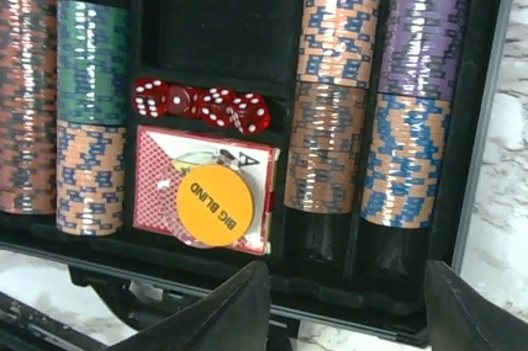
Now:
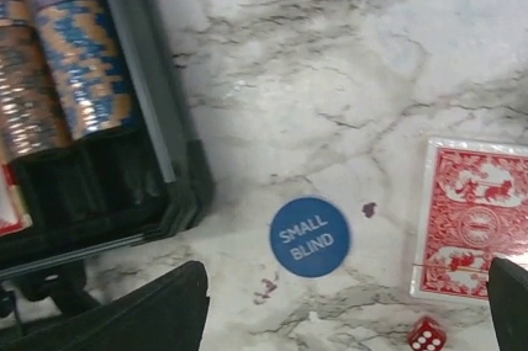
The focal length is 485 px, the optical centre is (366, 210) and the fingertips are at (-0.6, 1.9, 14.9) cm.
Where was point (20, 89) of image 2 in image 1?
[336, 150]
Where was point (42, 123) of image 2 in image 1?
[340, 188]
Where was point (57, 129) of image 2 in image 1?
[347, 195]
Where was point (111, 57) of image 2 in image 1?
[438, 160]
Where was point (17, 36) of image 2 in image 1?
[355, 98]
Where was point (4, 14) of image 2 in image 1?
[354, 74]
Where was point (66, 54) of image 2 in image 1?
[401, 146]
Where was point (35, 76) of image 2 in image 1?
[352, 141]
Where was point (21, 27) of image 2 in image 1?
[360, 89]
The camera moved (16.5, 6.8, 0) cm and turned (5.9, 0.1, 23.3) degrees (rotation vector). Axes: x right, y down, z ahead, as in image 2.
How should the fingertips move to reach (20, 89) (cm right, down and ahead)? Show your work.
Same point in image 1: (336, 150)
Lens distortion: small
Without the rotation = (336, 150) rotated by (-5.9, -0.1, -23.3) degrees = (324, 216)
Parallax in x = 324 - 20 = 304 px
Pixels from centre = 324 - 366 = -42 px
Depth = (focal length * move right - pixels from centre * move ahead) / parallax = (485 * 16.5 - (-42) * 0) / 304 = (8002.5 - 0) / 304 = 8002.5 / 304 = 26.3 cm
Right of the camera ≈ -19.1 cm
Down from the camera ≈ -6.7 cm
From the fingertips = (right, down, depth) - fingertips = (-19.1, -6.7, 26.3) - (-0.6, 1.9, 14.9) = (-18.5, -8.6, 11.4) cm
Between the fingers? no
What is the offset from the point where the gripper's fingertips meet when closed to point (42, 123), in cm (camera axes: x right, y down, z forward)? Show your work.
Same point in image 1: (340, 188)
Lens distortion: small
Without the rotation = (340, 188) rotated by (-5.9, -0.1, -23.3) degrees = (343, 249)
Parallax in x = 343 - 42 = 301 px
Pixels from centre = 343 - 366 = -23 px
Depth = (focal length * move right - pixels from centre * move ahead) / parallax = (485 * 16.5 - (-23) * 0) / 301 = (8002.5 - 0) / 301 = 8002.5 / 301 = 26.6 cm
Right of the camera ≈ -18.0 cm
Down from the camera ≈ -4.8 cm
From the fingertips = (right, down, depth) - fingertips = (-18.0, -4.8, 26.6) - (-0.6, 1.9, 14.9) = (-17.4, -6.7, 11.7) cm
Between the fingers? no
